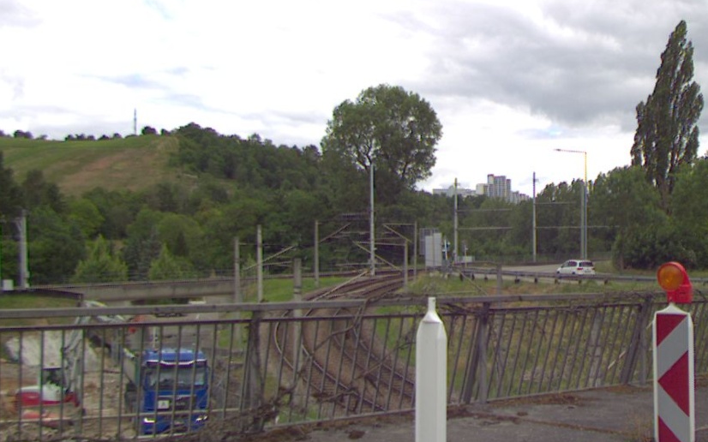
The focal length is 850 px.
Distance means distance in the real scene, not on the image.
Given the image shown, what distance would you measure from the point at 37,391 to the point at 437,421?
1820 centimetres

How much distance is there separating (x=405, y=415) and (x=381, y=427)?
3011 mm

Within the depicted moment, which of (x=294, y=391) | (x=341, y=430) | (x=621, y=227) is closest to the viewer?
(x=294, y=391)

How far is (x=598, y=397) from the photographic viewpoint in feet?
26.1

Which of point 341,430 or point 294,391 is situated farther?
point 341,430

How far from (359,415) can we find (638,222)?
4293cm

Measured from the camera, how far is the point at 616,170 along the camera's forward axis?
6955 centimetres

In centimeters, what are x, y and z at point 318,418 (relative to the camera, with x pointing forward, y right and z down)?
(3303, -125, 736)

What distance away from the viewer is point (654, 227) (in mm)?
68929

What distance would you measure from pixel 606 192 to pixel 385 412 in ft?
132

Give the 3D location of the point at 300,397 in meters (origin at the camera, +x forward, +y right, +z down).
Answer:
(6.83, -0.39, 1.36)

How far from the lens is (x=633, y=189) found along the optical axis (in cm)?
6710

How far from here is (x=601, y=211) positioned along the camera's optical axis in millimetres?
71253

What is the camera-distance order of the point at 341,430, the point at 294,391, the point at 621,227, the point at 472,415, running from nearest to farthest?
the point at 294,391 < the point at 341,430 < the point at 472,415 < the point at 621,227

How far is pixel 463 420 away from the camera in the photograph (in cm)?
3458

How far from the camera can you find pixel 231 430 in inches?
1495

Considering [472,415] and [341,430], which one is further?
[472,415]

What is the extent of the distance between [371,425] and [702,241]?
5295cm

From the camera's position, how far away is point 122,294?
7852 centimetres

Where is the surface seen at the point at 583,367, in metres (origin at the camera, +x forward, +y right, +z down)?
(8.57, 2.41, 1.47)

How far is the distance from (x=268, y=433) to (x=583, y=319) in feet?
89.4

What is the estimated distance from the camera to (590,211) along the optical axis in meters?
71.7
